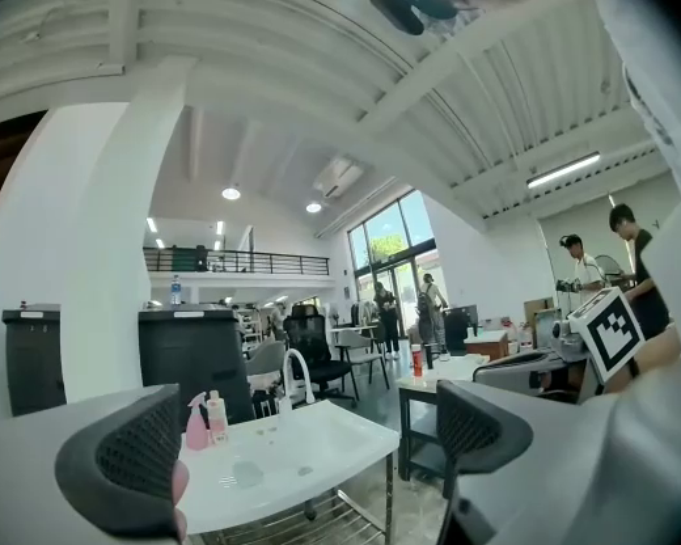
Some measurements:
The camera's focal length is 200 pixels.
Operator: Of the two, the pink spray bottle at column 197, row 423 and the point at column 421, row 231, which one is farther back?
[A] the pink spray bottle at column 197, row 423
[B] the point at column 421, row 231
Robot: [B]
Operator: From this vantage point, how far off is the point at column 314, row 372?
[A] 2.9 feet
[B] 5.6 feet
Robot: [B]
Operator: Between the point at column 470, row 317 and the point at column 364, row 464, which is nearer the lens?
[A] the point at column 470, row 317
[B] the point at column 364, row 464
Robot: [B]
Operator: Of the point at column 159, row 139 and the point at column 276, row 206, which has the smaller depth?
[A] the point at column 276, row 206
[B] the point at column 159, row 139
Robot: [B]
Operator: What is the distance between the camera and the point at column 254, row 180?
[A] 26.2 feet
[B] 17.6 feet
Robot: [B]
